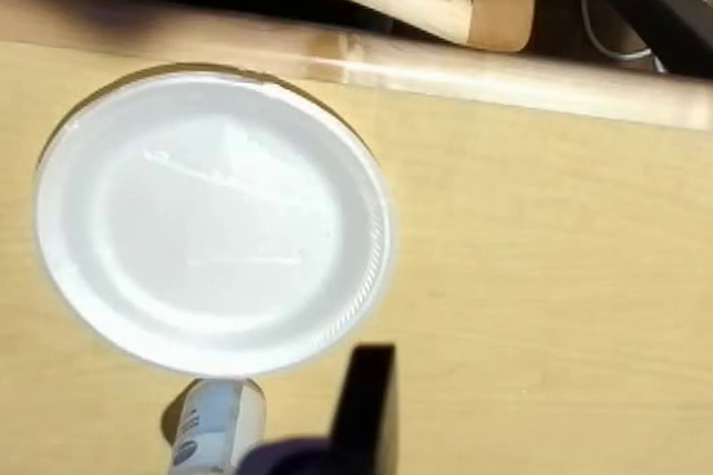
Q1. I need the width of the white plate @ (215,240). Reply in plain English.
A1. Approximately 0.219 m.

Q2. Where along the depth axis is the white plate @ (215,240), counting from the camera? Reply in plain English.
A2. 0.615 m from the camera.

